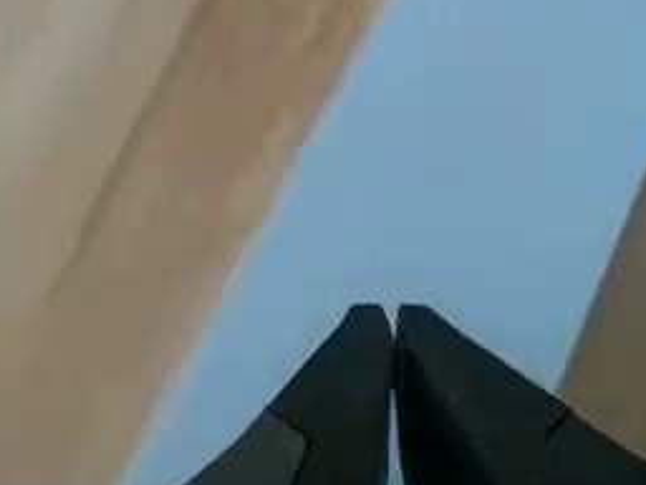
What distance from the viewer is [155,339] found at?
17.9 centimetres

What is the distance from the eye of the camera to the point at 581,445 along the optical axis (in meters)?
0.069

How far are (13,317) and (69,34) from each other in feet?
0.249

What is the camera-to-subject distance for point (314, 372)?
84 mm

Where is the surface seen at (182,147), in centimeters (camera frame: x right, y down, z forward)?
(-3.3, -2.3, 19.3)

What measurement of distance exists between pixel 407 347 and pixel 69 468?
0.108m

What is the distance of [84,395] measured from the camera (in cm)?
17.7

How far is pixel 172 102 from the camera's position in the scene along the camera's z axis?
19.8 cm

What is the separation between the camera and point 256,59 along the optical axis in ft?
0.650

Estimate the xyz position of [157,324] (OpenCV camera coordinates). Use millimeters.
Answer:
(-36, 18, 180)

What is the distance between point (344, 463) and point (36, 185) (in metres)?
0.153

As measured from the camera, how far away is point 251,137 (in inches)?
7.52

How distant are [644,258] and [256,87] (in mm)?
95

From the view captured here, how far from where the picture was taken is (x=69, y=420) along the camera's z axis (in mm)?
176

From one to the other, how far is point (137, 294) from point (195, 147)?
0.122ft

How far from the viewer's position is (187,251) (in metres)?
0.184

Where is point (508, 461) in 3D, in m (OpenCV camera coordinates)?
(0.015, 0.017, 0.067)

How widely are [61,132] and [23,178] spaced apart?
0.047 ft
